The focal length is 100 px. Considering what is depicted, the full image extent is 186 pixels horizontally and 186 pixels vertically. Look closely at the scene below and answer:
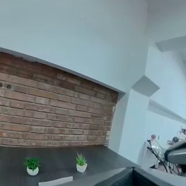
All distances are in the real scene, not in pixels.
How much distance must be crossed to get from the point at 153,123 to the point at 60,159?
1.723 metres

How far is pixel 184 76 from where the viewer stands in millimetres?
2290

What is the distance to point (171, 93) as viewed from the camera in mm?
1777

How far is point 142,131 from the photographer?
1.200m

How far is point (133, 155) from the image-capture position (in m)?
1.119

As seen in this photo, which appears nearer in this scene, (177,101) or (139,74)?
(139,74)

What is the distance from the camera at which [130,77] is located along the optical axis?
1144 mm

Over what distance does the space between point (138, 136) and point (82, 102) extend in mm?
841

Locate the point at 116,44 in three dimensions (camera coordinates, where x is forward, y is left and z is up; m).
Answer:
(1.092, -0.221, 0.530)

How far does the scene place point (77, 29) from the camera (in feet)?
2.956

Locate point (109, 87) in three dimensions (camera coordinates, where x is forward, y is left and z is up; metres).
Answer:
(1.103, -0.169, 0.060)

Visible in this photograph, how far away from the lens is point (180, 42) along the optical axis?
89.0 centimetres

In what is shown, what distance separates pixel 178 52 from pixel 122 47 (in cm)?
207.3

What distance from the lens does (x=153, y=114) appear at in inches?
65.84

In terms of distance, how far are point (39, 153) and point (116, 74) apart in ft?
3.269

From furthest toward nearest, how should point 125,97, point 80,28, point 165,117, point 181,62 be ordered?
point 181,62, point 165,117, point 125,97, point 80,28

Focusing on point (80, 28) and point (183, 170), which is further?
point (80, 28)
